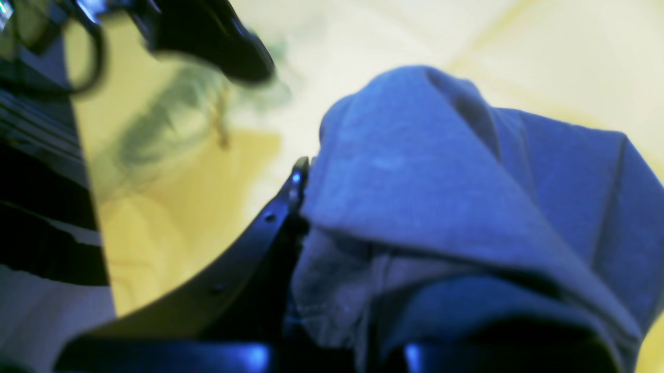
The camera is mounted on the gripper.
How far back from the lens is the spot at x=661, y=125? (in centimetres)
The spot at x=661, y=125 sits about 18.9 cm away.

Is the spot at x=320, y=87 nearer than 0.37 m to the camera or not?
Yes.

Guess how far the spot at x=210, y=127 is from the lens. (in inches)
12.2 in.

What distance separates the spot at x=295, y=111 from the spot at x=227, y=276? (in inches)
About 9.5 in.

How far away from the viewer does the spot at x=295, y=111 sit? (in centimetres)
Maybe 28.3 cm.

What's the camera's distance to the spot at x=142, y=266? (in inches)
It's roughly 10.6 in from the lens.

